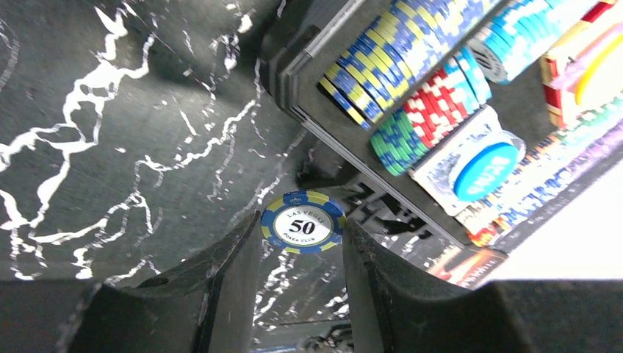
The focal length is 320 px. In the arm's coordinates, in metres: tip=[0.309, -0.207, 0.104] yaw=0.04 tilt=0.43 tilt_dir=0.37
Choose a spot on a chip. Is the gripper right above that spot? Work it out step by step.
Chip: pixel (303, 218)
Going straight down, the gripper lands at: (300, 217)
Gap right in the picture ≈ 0.000 m
Gap up in the picture ≈ 0.004 m
Picture right, in the arm's axes = (cos(yaw), sin(yaw)) = (cos(0.04), sin(0.04)) = (0.999, 0.040)
Picture up, in the arm's axes = (-sin(yaw), cos(yaw)) = (-0.040, 0.999)
Move = gap right · picture right + gap up · picture up = 0.000 · (0.999, 0.040) + 0.004 · (-0.040, 0.999) = (0.000, 0.004) m
Goal = tip + move = (0.309, -0.207) + (0.000, 0.004) = (0.309, -0.203) m
Distance to move = √(0.000² + 0.004²) = 0.004 m
Lined up (within 0.02 m)? 0.004 < 0.02, so yes
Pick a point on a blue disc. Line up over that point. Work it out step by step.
Blue disc: pixel (489, 167)
Going straight down, the gripper lands at: (300, 217)
Gap right in the picture ≈ 0.142 m
Gap up in the picture ≈ -0.023 m (measured in the arm's xy plane; from this camera angle, the point appears above the landing spot)
Picture right, in the arm's axes = (cos(yaw), sin(yaw)) = (cos(0.04), sin(0.04)) = (0.999, 0.040)
Picture up, in the arm's axes = (-sin(yaw), cos(yaw)) = (-0.040, 0.999)
Move = gap right · picture right + gap up · picture up = 0.142 · (0.999, 0.040) + (-0.023) · (-0.040, 0.999) = (0.143, -0.017) m
Goal = tip + move = (0.309, -0.207) + (0.143, -0.017) = (0.452, -0.224) m
Distance to move = √(0.143² + (-0.017)²) = 0.144 m
Lined up before moving (within 0.02 m)? 0.144 ≥ 0.02, so no
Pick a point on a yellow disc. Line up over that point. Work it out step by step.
Yellow disc: pixel (600, 84)
Going straight down, the gripper lands at: (300, 217)
Gap right in the picture ≈ 0.205 m
Gap up in the picture ≈ 0.027 m
Picture right, in the arm's axes = (cos(yaw), sin(yaw)) = (cos(0.04), sin(0.04)) = (0.999, 0.040)
Picture up, in the arm's axes = (-sin(yaw), cos(yaw)) = (-0.040, 0.999)
Move = gap right · picture right + gap up · picture up = 0.205 · (0.999, 0.040) + 0.027 · (-0.040, 0.999) = (0.204, 0.035) m
Goal = tip + move = (0.309, -0.207) + (0.204, 0.035) = (0.513, -0.172) m
Distance to move = √(0.204² + 0.035²) = 0.207 m
Lined up before moving (within 0.02 m)? 0.207 ≥ 0.02, so no
